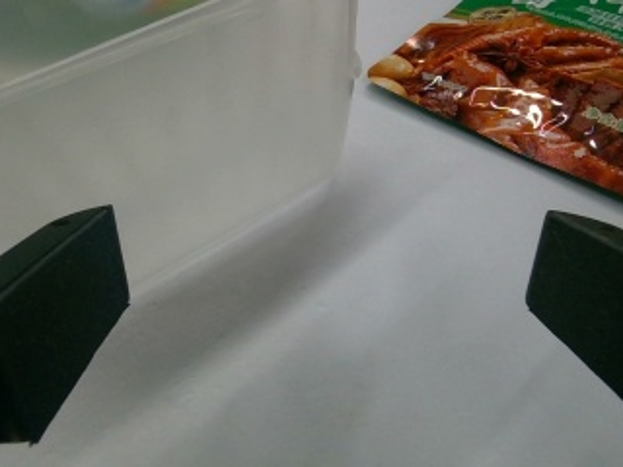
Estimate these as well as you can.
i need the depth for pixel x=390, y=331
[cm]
14.6 cm
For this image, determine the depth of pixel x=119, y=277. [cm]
8.8 cm
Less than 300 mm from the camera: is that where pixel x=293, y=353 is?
yes
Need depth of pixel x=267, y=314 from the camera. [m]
0.152 m
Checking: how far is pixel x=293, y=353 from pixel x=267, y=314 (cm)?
1.8 cm
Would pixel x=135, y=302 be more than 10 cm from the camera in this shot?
yes
